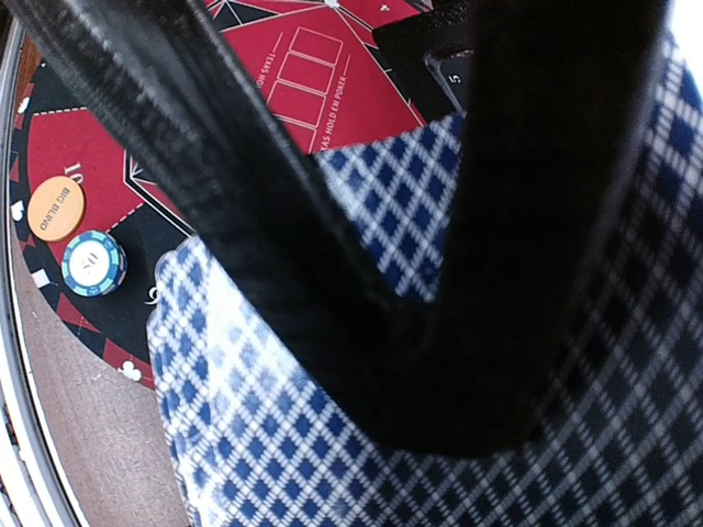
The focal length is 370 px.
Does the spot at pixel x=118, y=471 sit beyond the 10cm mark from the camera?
yes
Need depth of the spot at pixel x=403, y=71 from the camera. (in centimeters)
10.6cm
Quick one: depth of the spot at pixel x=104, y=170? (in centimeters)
22.4cm
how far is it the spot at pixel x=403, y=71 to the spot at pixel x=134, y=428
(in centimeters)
25.6cm
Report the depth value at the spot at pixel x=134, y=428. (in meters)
0.202m
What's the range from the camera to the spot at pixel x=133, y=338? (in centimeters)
21.3cm
